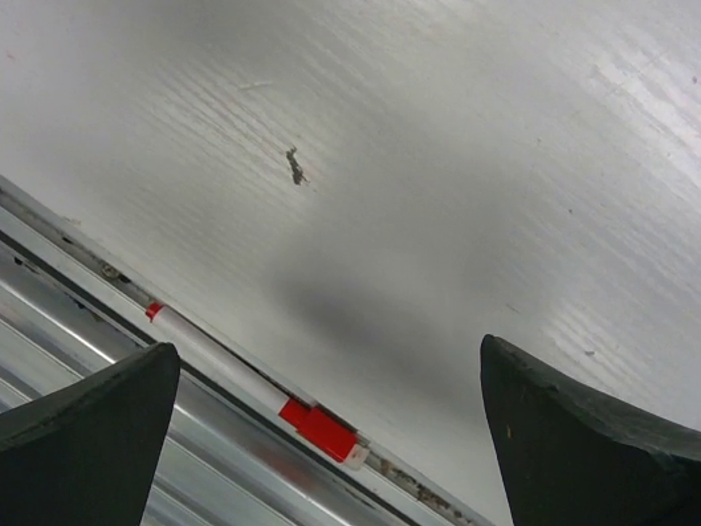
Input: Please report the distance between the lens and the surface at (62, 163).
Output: approx. 19.4 cm
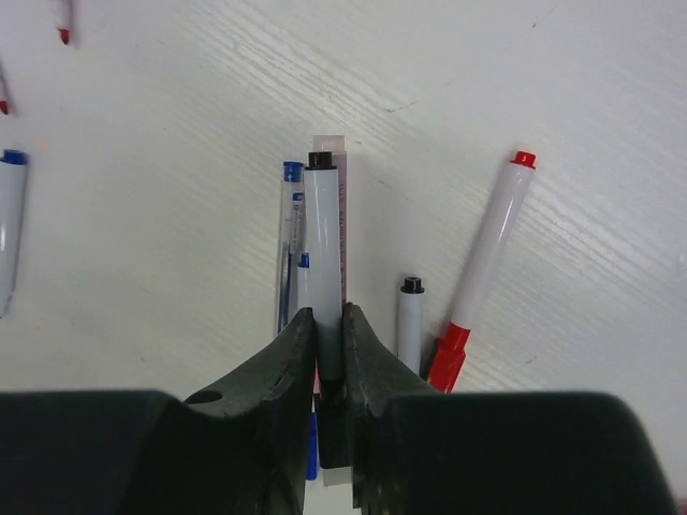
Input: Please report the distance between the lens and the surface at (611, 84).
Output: approx. 14.7 cm
